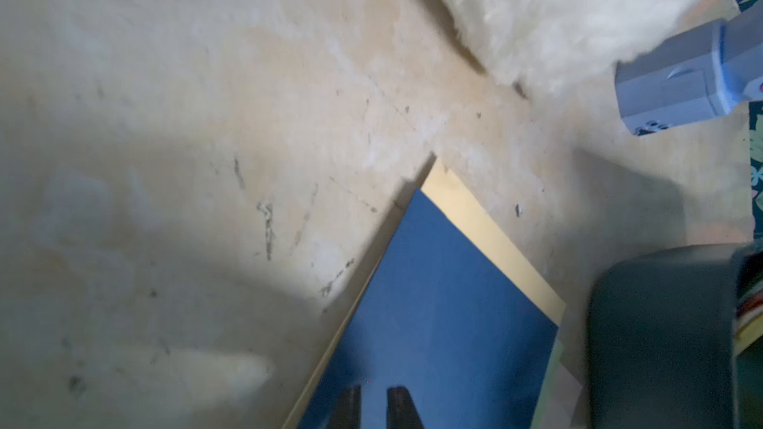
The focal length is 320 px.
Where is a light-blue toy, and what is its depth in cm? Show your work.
Location: (759, 57)
Edges: (729, 20), (753, 100)
Apparent size = sqrt((753 - 729)^2 + (100 - 20)^2) = 84 px
Real size ≈ 5.0 cm
Distance from the camera = focal length * real size / apparent size = 320 * 5.0 / 84 = 19.0 cm
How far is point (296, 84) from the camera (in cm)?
10.7
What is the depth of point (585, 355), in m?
0.20
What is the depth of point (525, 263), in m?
0.17
